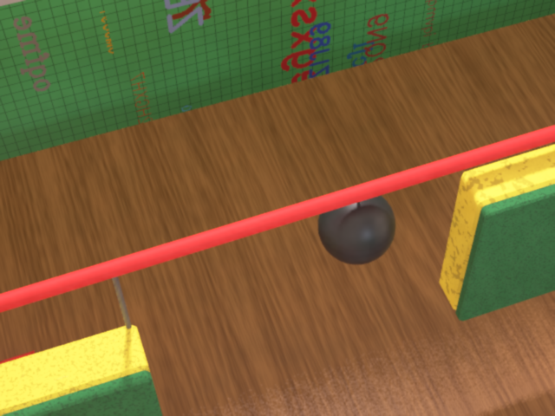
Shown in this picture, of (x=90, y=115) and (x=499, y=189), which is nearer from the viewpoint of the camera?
(x=499, y=189)

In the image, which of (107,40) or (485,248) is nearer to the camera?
(485,248)

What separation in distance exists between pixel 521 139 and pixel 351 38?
1.179 feet

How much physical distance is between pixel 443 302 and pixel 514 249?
15.0 centimetres

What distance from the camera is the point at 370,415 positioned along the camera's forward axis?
0.568 metres

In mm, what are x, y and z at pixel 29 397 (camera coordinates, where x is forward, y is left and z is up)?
(428, 107, -82)

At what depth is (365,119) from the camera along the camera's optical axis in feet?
2.297

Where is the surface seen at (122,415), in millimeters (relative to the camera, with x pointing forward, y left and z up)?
(449, 70, -94)

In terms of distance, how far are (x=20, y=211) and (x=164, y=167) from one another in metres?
0.100

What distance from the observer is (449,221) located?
64.7 centimetres

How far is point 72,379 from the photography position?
0.432 m

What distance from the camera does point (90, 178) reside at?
2.209 ft

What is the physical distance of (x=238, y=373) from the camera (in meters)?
0.586

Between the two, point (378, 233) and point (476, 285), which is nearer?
point (378, 233)

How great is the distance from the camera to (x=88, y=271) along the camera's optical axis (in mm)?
403

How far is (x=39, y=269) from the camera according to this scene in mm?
631
